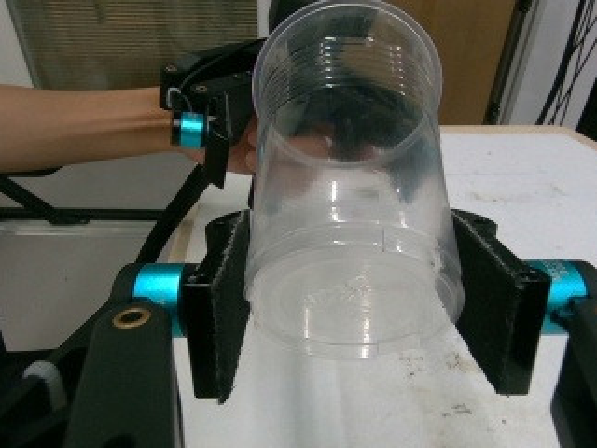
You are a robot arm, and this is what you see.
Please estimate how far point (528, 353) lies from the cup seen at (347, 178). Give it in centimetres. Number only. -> 4.9
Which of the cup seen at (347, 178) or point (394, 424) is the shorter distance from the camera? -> cup seen at (347, 178)
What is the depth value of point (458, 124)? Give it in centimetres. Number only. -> 190.9
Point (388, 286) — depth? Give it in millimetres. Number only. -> 82
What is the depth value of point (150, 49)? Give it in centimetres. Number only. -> 195.2
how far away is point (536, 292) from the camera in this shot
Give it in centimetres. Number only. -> 7.1
